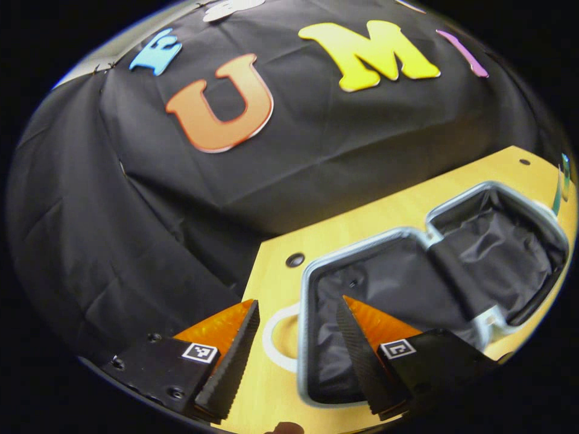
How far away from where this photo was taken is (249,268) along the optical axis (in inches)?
26.01

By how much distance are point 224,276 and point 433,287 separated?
65.9 cm

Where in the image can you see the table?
[276,289]

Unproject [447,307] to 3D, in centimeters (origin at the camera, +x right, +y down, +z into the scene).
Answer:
(19.2, 12.6, 15.1)

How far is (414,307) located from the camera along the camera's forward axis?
184 mm

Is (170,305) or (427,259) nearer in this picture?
(427,259)

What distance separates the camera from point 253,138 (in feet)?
1.466

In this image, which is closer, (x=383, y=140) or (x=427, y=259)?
(x=427, y=259)

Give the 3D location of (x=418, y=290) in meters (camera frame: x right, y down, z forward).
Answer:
(0.173, 0.113, 0.201)

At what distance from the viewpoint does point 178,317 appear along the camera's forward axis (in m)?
0.456

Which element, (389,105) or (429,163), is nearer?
(389,105)

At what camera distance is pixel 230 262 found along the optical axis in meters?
0.647

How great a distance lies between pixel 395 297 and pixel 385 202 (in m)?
0.343

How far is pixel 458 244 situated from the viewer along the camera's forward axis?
244 mm

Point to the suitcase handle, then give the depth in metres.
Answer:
(274, 337), 0.260 metres

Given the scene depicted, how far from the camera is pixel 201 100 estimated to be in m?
0.402

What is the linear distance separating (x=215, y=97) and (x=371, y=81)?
404mm

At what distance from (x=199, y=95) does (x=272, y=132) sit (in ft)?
0.866

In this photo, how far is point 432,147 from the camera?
0.391 meters
